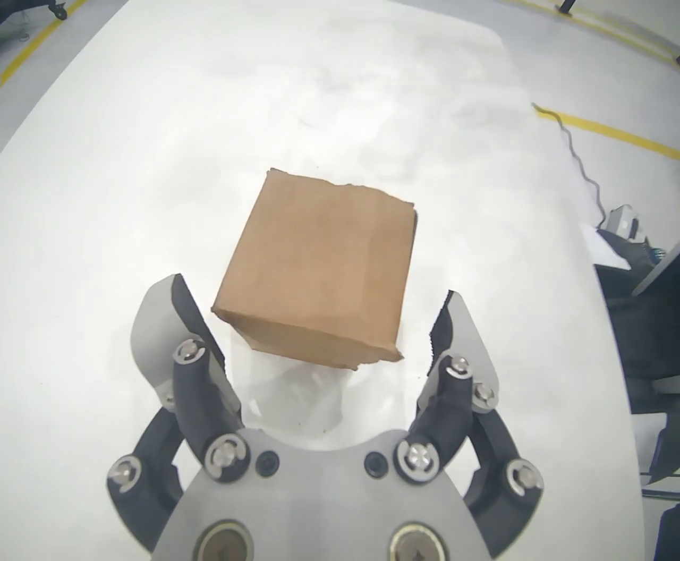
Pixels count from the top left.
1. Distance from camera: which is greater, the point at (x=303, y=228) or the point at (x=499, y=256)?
point at (x=499, y=256)
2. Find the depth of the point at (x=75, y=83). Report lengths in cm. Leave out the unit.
25.2
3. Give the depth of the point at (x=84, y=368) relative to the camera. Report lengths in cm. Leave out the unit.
15.9
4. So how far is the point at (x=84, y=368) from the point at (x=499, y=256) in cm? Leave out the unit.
33.7
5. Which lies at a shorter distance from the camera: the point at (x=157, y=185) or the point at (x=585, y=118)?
point at (x=157, y=185)
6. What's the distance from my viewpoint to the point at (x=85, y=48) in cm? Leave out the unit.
27.5
